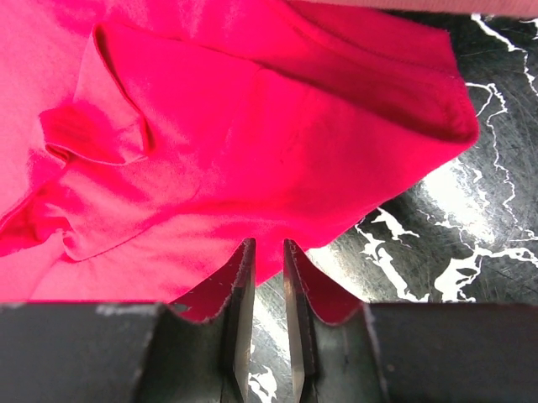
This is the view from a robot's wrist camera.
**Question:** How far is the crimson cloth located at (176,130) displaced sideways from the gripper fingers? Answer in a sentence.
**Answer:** Compared with the fingertips, the crimson cloth sits off to the side by 49 mm to the left.

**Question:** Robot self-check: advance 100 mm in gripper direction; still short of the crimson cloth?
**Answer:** no

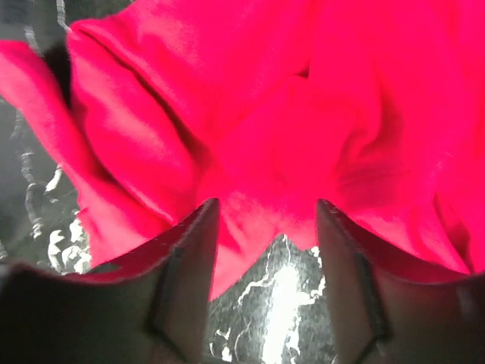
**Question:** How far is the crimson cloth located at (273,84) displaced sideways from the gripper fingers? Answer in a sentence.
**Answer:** Compared with the fingertips, the crimson cloth sits off to the side by 3 mm to the right.

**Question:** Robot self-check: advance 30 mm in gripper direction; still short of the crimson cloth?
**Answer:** yes

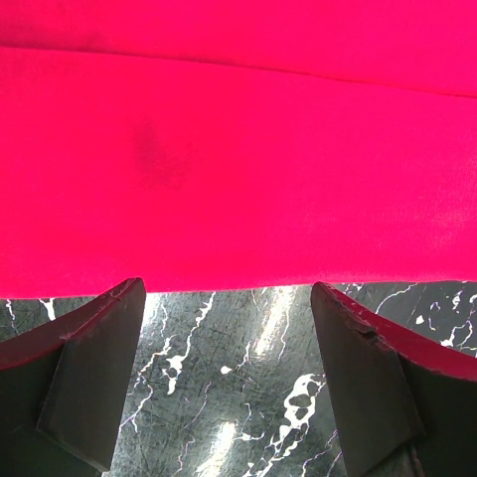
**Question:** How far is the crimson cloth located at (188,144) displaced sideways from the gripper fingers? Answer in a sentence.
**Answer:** Compared with the fingertips, the crimson cloth sits off to the side by 20 mm to the left.

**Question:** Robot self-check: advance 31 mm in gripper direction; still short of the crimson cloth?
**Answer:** yes

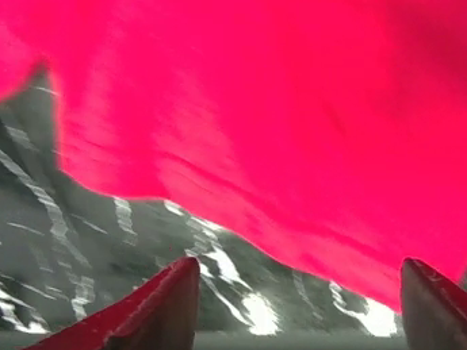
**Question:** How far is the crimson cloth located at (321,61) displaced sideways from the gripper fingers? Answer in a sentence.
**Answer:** Compared with the fingertips, the crimson cloth sits off to the side by 7 mm to the right.

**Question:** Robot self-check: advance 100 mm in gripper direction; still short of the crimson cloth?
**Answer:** no

